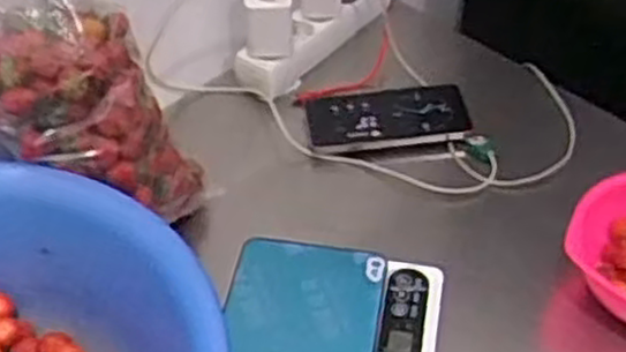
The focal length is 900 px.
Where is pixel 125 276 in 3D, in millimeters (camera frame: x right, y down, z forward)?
(-143, 76, 690)

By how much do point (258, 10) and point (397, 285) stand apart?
342 millimetres

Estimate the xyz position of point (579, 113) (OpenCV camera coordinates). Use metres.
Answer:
(0.281, -0.066, 0.937)

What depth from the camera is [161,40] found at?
3.090 ft

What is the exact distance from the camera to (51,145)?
2.332 feet

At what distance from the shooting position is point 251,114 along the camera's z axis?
3.089ft

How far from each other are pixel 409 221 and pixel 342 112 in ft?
0.445

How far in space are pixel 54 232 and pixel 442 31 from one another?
57.7 centimetres

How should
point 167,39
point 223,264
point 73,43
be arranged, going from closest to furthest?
point 73,43 → point 223,264 → point 167,39

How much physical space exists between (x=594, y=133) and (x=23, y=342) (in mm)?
581

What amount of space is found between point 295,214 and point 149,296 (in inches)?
8.72

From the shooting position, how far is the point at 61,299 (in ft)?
2.431

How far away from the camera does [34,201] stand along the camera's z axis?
2.314ft

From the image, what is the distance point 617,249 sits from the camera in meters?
0.765

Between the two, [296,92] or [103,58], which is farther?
[296,92]

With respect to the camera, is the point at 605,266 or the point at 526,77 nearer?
the point at 605,266

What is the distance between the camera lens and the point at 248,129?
3.005ft

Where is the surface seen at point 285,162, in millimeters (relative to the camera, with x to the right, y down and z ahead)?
(-28, -14, 903)

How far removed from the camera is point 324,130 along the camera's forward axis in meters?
0.899

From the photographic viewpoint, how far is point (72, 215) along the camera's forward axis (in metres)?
0.708

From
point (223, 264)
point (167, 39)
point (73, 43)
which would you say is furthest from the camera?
point (167, 39)

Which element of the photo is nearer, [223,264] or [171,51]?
[223,264]

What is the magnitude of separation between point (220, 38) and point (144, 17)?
8.8cm
